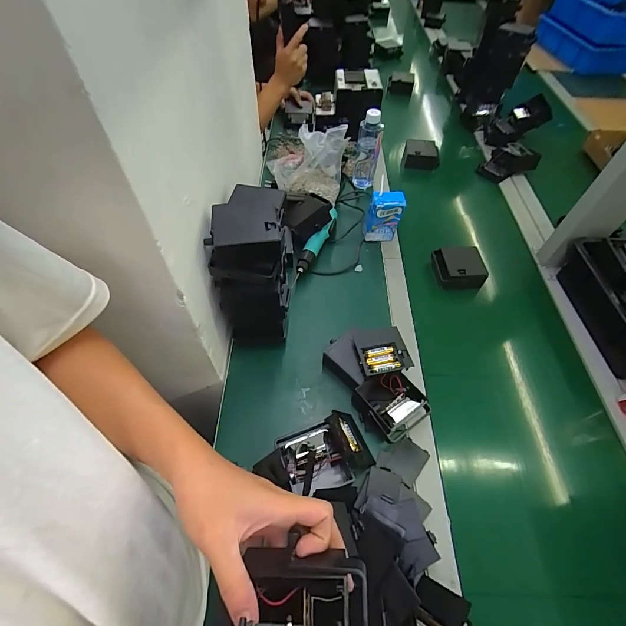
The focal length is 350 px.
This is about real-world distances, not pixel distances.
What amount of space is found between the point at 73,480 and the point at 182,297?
0.220m

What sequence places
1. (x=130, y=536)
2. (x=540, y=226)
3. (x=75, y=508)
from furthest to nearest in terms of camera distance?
(x=540, y=226), (x=130, y=536), (x=75, y=508)

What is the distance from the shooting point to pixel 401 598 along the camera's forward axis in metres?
0.383

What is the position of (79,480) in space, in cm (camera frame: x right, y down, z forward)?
(-16.1, 11.5, 23.8)

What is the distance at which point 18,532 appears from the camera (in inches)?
7.21

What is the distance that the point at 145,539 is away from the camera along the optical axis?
281 mm

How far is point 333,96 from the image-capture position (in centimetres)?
103.3

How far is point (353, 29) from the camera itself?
126.2 cm

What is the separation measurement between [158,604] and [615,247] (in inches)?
33.26

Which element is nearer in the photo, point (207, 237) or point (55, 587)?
point (55, 587)

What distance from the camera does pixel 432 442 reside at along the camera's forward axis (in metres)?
0.530

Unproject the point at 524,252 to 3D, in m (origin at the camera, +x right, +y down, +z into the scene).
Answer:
(0.542, -0.155, 0.883)

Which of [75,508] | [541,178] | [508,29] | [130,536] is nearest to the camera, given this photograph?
[75,508]

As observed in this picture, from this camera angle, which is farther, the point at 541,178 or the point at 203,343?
the point at 541,178

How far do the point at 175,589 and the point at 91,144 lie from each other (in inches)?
14.56

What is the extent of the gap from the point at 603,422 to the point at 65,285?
839 mm

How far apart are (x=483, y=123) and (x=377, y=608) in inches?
51.42

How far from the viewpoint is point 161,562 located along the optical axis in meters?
0.291

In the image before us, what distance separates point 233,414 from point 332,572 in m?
0.352

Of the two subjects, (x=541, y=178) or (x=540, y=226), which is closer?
(x=540, y=226)

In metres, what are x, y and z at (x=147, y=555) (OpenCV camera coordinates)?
(-0.133, 0.196, 0.278)

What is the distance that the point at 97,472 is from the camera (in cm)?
25.0

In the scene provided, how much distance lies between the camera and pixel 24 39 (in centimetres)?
19.8
